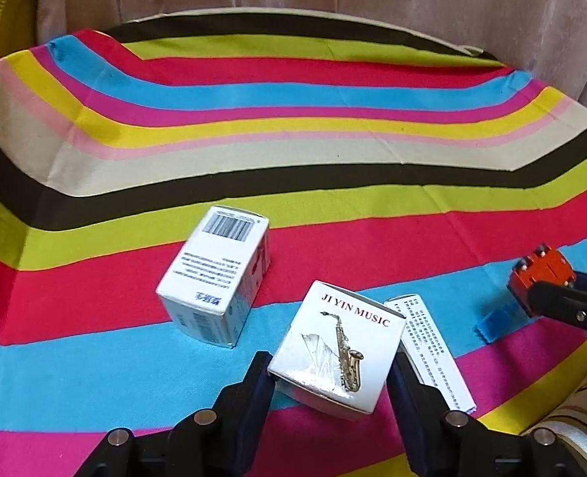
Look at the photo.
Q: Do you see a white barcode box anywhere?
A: Yes
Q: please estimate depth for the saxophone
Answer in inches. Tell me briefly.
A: It's about 4.0 inches away.
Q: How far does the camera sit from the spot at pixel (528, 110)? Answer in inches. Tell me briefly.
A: Approximately 16.2 inches.
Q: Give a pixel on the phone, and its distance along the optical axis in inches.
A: I can't answer that: there isn't a phone in the photo.
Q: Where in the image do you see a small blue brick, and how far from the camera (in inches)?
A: (497, 325), 7.0 inches
